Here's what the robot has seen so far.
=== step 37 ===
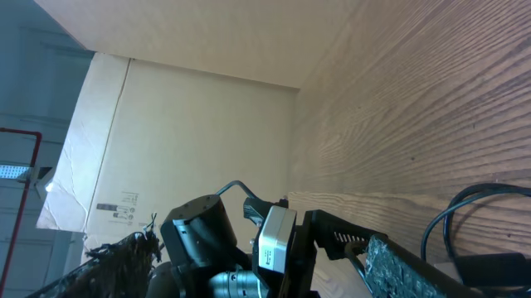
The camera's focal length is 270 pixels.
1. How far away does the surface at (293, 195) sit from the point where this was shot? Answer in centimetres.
89.8
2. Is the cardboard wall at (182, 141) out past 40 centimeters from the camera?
Yep.
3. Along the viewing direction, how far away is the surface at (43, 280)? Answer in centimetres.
254.3
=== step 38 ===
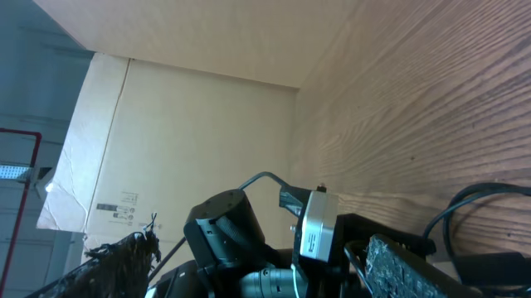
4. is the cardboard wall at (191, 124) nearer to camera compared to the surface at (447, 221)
Nope.
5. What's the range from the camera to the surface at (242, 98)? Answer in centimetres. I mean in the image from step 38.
103.7
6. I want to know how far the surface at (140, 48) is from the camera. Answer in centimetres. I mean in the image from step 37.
86.2
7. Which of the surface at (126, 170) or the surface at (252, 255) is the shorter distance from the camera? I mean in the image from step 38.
surface at (252, 255)
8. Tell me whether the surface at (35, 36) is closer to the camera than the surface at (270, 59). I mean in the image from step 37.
Nope.
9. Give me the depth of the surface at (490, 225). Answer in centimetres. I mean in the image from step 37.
21.3
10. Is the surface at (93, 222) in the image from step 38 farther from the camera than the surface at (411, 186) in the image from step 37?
Yep.
